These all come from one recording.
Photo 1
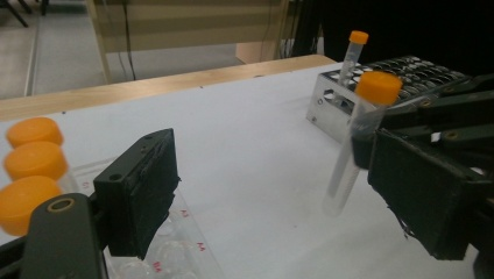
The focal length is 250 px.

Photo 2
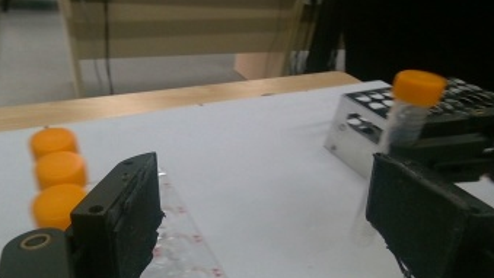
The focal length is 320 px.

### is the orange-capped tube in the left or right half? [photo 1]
left

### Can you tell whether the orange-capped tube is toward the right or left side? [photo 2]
left

